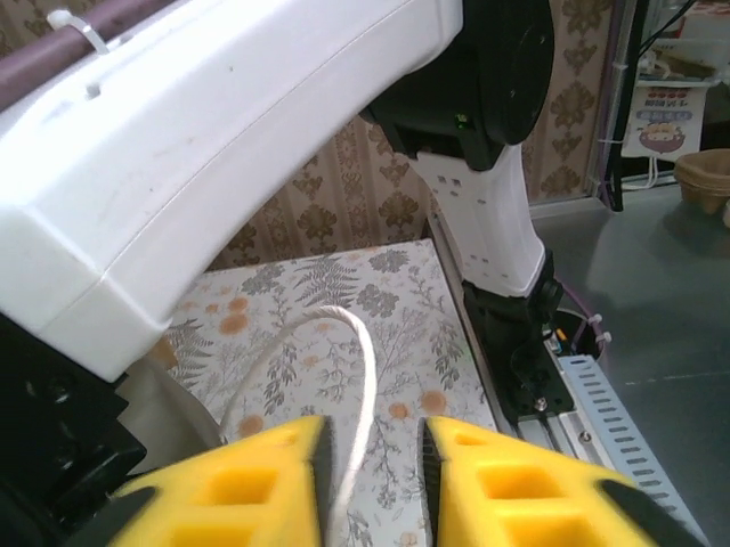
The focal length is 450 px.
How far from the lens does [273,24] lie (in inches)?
4.82

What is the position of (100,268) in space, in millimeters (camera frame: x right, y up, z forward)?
(-58, 1, 95)

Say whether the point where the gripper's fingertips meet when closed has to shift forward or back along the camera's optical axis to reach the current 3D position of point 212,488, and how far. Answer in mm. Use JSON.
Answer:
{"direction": "back", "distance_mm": 24}

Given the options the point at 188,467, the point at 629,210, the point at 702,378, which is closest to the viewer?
the point at 188,467

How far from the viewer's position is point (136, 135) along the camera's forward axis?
0.327ft

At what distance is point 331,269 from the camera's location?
0.69 metres

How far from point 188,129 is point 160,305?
4.5 centimetres

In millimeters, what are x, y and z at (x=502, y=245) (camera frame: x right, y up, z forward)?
(100, 21, 332)

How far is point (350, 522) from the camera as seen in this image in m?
0.40

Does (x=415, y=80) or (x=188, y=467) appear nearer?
(x=188, y=467)

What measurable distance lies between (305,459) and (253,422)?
457 millimetres

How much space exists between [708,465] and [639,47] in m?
0.54

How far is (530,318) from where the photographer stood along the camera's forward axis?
42.6 centimetres

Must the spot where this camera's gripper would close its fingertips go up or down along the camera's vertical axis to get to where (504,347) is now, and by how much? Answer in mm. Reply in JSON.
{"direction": "down", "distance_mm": 44}

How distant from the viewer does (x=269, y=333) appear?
0.60 m

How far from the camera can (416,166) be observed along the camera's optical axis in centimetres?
28.2

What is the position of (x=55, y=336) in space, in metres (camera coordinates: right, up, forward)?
(-0.065, -0.013, 0.091)

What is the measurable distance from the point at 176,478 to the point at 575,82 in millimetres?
739

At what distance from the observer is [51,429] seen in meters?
0.10

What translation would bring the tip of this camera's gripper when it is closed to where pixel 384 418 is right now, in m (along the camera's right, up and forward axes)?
(0.015, -0.121, 0.382)

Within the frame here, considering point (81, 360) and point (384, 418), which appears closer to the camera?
point (81, 360)

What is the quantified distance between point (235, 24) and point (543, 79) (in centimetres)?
17.2

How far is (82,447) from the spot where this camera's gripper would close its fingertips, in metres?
0.07

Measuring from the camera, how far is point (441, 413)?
1.549 feet

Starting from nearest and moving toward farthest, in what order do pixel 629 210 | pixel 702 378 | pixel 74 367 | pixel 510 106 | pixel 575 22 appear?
1. pixel 74 367
2. pixel 510 106
3. pixel 702 378
4. pixel 575 22
5. pixel 629 210

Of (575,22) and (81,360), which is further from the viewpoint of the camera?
(575,22)

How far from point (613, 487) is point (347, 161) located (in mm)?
674
